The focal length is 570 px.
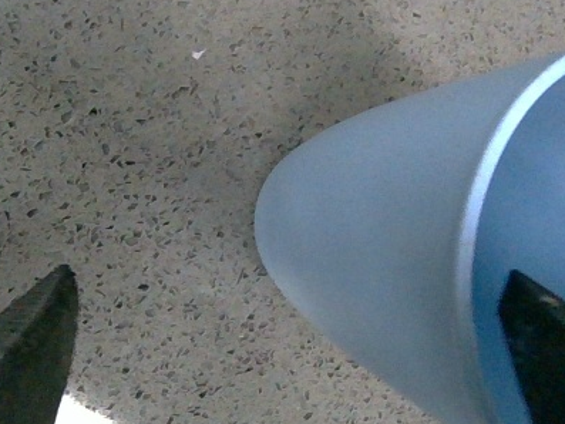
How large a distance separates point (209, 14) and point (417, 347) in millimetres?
119

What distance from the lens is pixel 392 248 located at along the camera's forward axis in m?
0.101

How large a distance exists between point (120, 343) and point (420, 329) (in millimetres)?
97

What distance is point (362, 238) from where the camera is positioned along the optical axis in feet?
0.360

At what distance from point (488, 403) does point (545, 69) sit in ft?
0.161

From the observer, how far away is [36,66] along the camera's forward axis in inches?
5.78

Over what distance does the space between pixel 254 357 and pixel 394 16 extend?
128 mm

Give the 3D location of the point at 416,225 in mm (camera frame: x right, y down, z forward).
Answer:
(21, 2, 94)

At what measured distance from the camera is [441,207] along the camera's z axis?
89 millimetres

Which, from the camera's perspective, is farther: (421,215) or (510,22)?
(510,22)

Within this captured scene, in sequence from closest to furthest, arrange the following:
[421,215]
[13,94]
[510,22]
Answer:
[421,215], [13,94], [510,22]

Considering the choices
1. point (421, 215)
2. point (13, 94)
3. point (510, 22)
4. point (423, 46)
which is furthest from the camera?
point (510, 22)

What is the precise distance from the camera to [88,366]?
0.513 ft

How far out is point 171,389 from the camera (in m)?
0.168

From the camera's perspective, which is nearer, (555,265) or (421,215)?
(421,215)

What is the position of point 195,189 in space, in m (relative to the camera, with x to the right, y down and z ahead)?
(-0.026, -0.007, 0.170)

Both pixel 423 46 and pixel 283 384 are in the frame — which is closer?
pixel 283 384

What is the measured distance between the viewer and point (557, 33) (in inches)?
9.66

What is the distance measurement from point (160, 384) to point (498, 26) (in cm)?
18.5

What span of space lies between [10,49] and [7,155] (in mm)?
29

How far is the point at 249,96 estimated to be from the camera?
17.7 centimetres

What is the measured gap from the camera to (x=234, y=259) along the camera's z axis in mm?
176

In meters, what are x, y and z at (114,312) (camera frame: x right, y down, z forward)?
(-0.048, 0.028, 0.159)
